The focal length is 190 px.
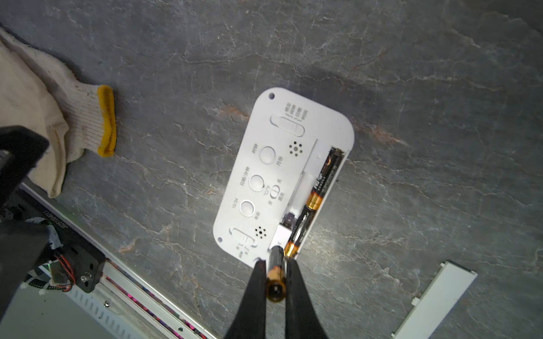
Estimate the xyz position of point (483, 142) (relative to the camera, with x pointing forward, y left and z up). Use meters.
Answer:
(0.149, -0.165, 0.016)

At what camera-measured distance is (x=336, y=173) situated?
0.135 m

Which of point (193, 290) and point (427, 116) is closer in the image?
point (427, 116)

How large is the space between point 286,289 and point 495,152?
0.190 m

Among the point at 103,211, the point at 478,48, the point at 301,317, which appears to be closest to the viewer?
the point at 301,317

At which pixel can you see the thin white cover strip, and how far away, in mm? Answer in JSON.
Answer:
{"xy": [437, 300], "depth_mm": 174}

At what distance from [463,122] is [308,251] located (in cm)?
16.9

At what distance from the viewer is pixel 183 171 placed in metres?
0.218

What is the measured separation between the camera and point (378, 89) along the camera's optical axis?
15.9cm

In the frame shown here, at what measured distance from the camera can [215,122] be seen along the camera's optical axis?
0.199 meters

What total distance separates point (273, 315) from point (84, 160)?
304mm

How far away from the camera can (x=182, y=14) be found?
7.37 inches

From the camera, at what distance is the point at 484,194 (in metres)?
0.154

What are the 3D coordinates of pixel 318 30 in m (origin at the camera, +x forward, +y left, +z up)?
(0.162, -0.038, 0.107)

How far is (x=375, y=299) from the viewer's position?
0.190 m

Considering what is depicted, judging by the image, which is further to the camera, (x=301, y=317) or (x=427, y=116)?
(x=427, y=116)

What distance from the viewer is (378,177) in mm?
171

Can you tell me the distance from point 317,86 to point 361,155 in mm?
70
